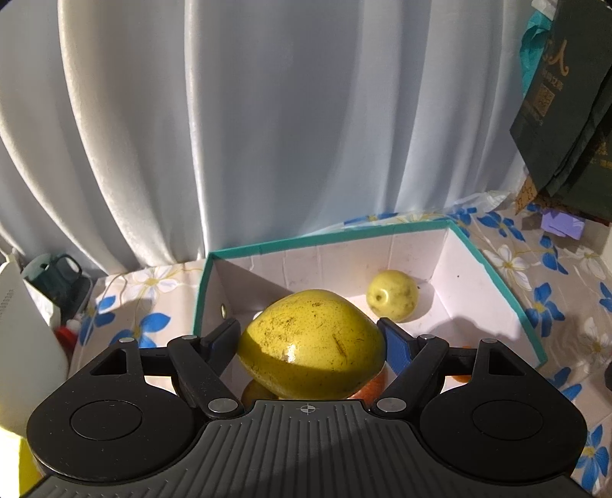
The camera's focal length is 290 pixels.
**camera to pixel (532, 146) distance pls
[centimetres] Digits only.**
31.9

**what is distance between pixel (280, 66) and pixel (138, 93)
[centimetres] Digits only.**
17.7

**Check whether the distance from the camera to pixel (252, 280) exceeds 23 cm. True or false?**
True.

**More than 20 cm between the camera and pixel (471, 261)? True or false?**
True.

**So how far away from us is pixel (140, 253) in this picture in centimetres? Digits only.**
41.0

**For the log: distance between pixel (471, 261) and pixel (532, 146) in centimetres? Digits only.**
24.6

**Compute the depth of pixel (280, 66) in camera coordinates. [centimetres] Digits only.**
29.8

